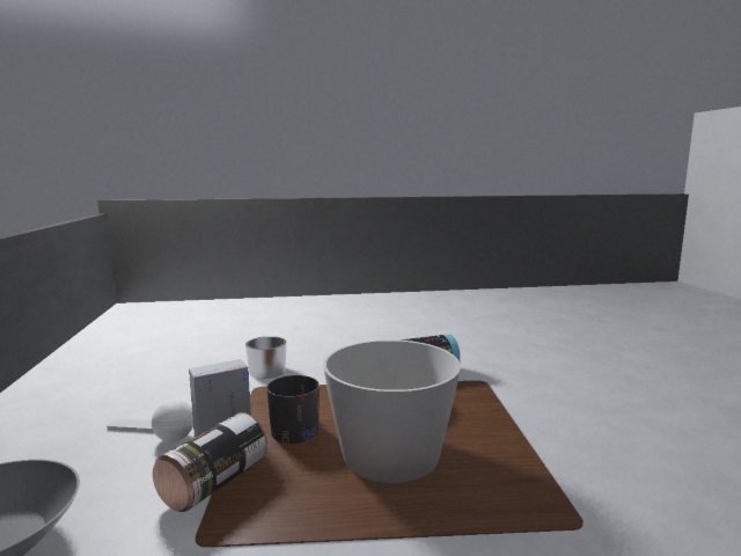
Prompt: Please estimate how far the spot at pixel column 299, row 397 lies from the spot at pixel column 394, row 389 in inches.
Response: 5.4

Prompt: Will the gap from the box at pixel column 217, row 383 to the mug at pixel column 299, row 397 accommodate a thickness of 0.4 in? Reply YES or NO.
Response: YES

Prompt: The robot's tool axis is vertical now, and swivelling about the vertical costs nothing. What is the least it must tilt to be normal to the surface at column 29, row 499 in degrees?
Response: 44

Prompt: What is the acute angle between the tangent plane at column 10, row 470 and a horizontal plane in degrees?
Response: 55

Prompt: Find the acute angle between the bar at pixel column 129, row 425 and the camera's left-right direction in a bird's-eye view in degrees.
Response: 7

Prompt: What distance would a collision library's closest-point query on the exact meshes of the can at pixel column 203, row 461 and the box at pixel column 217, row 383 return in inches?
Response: 0.8

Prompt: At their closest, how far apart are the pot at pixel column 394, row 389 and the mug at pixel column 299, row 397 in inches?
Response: 1.3

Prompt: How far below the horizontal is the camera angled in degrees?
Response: 12

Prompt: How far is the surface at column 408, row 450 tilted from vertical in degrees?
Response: 11

